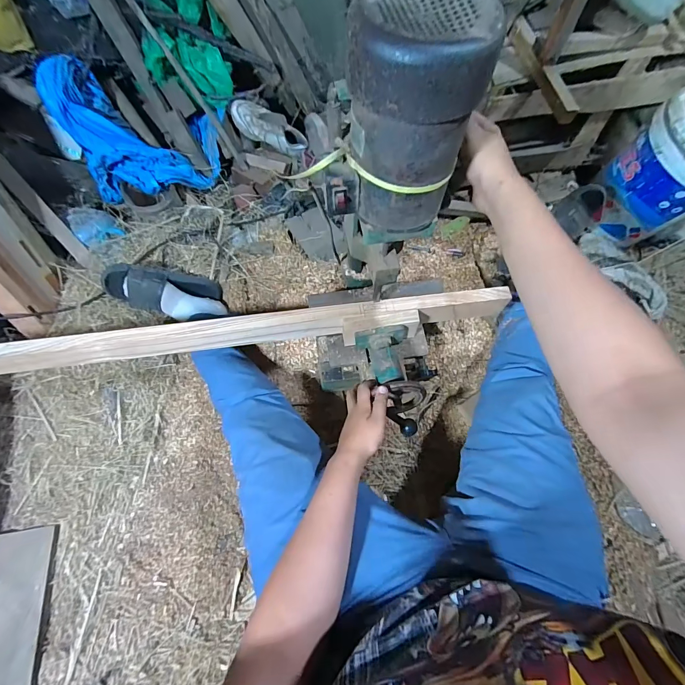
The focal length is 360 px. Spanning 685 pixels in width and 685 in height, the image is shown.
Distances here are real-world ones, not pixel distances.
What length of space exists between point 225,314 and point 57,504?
583 millimetres

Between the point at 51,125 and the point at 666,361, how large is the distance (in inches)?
60.94

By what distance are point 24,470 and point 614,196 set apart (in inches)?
68.24

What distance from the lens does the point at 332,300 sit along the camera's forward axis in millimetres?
741

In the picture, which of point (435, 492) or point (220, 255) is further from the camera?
point (220, 255)

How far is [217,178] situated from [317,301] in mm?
681

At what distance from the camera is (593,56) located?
85.2 centimetres

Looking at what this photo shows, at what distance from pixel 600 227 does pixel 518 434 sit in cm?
87.5

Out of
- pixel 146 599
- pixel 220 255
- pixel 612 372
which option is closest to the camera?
pixel 612 372

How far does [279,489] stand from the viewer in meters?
0.54

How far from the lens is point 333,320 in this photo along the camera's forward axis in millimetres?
740

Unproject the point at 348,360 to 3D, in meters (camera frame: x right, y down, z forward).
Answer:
(0.013, 0.040, 0.767)

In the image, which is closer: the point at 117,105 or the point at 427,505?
the point at 427,505

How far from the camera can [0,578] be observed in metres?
0.74

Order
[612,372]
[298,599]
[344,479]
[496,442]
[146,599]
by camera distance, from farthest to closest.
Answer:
[146,599]
[496,442]
[344,479]
[298,599]
[612,372]

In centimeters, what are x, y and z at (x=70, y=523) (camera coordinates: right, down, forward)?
(-60.9, 40.5, 79.5)

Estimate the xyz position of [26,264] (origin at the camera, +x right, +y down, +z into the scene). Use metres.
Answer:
(-0.828, -0.204, 0.932)

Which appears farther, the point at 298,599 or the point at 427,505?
the point at 427,505

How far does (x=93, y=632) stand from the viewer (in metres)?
0.72

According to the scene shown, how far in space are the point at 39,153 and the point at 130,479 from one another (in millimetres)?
1056

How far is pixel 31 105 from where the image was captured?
98.9 cm

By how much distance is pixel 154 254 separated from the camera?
101.9 cm

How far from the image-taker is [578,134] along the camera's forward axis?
105.6 centimetres
